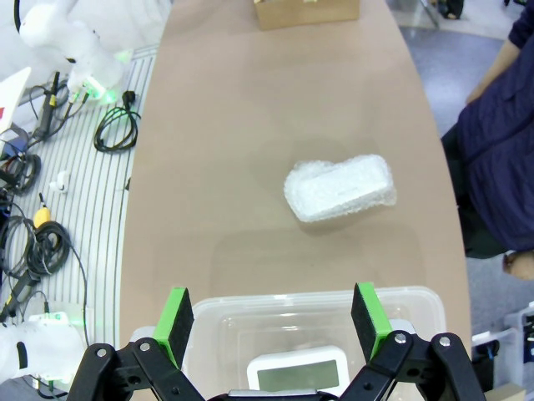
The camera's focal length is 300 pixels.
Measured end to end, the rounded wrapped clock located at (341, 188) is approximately 157mm.
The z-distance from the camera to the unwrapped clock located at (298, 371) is 369mm.
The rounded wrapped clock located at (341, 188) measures 74mm across.
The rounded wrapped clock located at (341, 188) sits 409mm from the camera.
